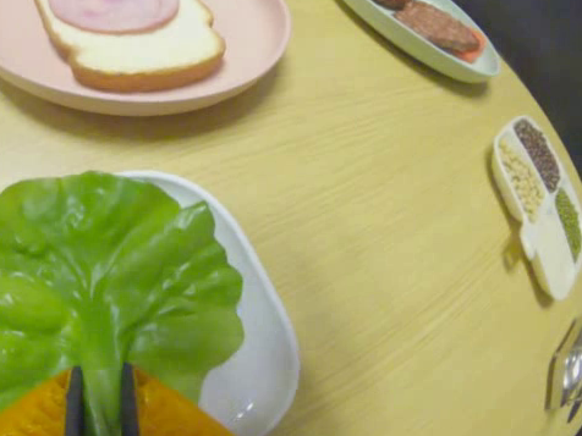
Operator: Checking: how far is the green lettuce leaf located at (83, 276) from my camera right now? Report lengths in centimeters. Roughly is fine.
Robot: 13 centimeters.
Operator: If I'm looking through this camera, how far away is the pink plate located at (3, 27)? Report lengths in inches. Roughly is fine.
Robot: 6 inches.
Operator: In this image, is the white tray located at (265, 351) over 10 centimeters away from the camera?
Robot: Yep.
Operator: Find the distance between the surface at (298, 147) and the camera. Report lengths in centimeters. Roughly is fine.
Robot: 23 centimeters.
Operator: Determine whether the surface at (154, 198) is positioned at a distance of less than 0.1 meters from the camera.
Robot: Nope.
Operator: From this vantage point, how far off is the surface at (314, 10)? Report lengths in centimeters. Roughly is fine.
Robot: 31 centimeters.
